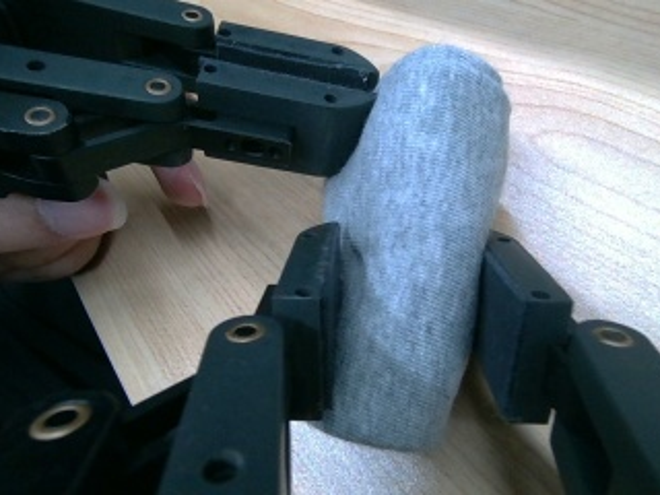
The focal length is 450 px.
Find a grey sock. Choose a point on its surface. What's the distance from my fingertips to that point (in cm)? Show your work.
Where the fingertips would meet: pixel (401, 273), depth ≈ 11.2 cm
Grey sock: pixel (411, 196), depth ≈ 8.0 cm
Forward = object depth − fingertip depth = 8.0 − 11.2 = -3.2 cm
Right of the fingertips ≈ -0.1 cm
Down from the fingertips ≈ -1.5 cm
Total distance = √(forward² + right² + down²) = √((-3.2)² + (-0.1)² + (-1.5)²) = 3.5 cm
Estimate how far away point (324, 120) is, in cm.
9.9
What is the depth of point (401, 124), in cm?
8.3
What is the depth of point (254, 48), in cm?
10.4
